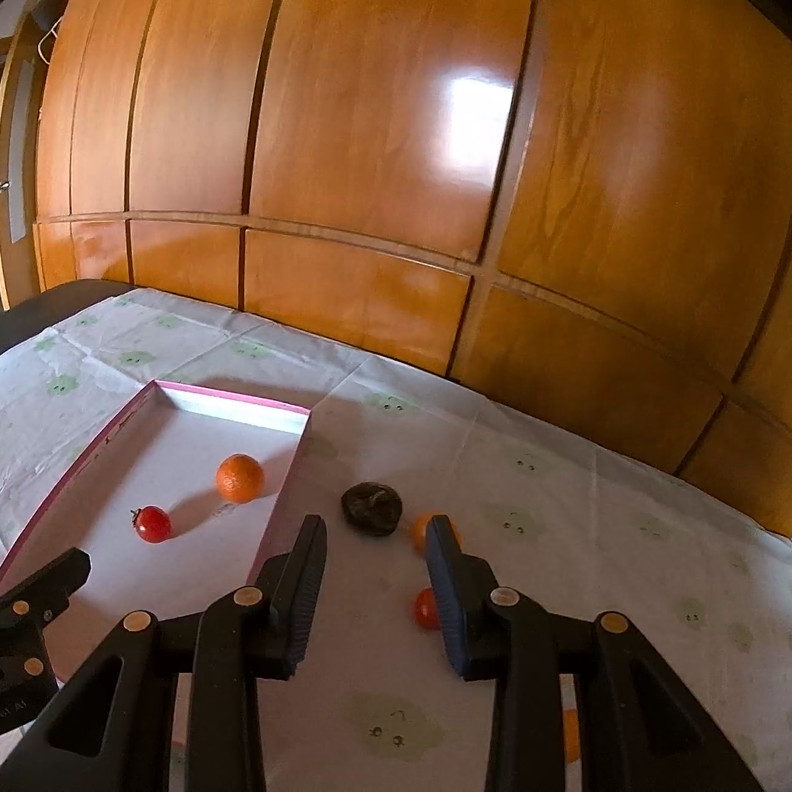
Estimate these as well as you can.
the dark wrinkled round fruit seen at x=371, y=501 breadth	0.049 m
